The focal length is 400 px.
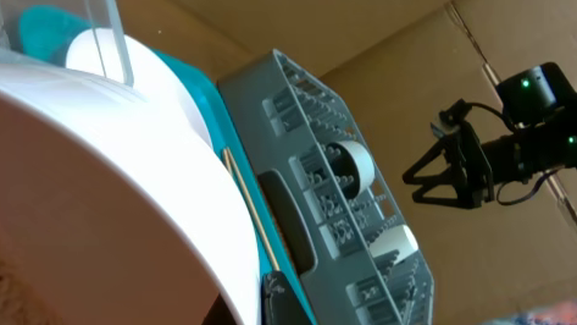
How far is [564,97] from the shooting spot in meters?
0.498

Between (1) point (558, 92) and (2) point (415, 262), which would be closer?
(1) point (558, 92)

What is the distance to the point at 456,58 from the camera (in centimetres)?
112.5

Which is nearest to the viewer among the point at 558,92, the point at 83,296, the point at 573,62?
the point at 83,296

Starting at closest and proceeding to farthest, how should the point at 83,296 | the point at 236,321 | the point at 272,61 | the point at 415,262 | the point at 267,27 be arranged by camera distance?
the point at 236,321
the point at 83,296
the point at 272,61
the point at 267,27
the point at 415,262

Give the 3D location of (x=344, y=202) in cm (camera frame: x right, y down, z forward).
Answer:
(7.5, 5.3, 54.9)

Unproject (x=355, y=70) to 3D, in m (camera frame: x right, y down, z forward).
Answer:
(0.202, -0.281, 1.218)

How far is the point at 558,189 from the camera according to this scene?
106.1 centimetres

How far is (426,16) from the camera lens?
45.34 inches

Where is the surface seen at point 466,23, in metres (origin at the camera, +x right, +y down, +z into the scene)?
(0.493, -0.386, 1.122)

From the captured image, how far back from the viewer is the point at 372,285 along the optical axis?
0.532 m

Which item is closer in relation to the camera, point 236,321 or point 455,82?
point 236,321

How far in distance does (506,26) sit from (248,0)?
77.8 centimetres

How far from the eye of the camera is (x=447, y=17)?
3.737 ft

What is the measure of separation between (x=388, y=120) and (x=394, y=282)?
509mm

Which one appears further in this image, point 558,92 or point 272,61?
point 272,61

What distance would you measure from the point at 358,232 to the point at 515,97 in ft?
0.860

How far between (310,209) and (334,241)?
0.054m

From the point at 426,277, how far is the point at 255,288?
37.30 inches

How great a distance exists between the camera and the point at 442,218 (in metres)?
1.133

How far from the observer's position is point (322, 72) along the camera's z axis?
44.06 inches

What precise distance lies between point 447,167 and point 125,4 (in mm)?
465

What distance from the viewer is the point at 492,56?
1.098 metres
